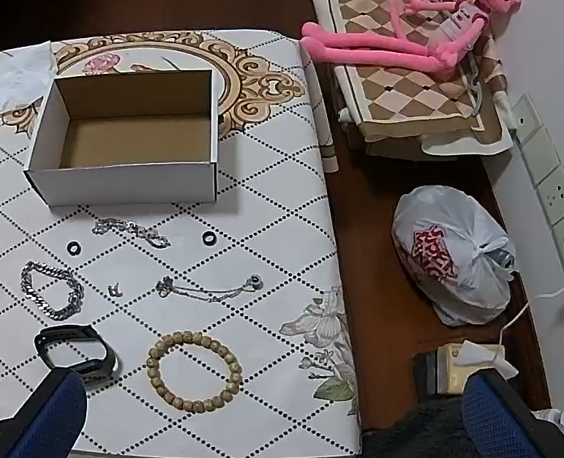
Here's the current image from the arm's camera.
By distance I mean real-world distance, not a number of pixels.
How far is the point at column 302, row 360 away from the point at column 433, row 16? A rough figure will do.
Roughly 90 cm.
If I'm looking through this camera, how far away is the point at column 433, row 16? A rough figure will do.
Roughly 94 cm.
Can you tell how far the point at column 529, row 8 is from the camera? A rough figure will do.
Roughly 72 cm.
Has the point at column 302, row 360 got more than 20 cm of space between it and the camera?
Yes.
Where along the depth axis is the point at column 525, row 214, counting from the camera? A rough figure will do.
Roughly 83 cm.
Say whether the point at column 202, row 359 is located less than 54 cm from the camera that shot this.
Yes.
